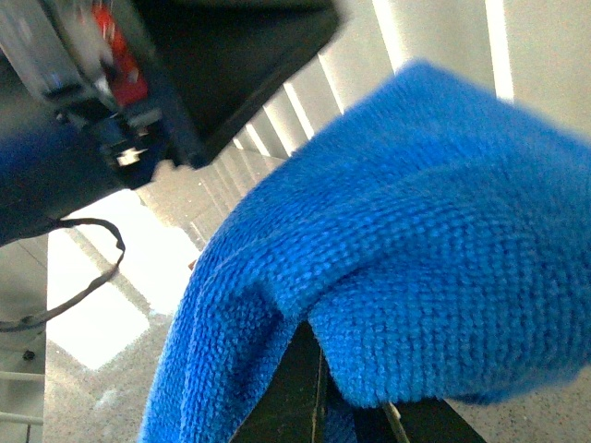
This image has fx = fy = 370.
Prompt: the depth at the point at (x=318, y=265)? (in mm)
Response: 68 mm

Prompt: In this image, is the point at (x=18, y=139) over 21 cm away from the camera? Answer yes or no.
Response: no

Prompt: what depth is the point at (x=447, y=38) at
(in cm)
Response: 41.0 cm

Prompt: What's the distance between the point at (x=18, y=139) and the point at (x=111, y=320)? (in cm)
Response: 60.4 cm

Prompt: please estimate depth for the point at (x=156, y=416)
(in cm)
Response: 9.9 cm

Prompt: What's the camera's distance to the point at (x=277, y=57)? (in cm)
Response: 10.9 cm

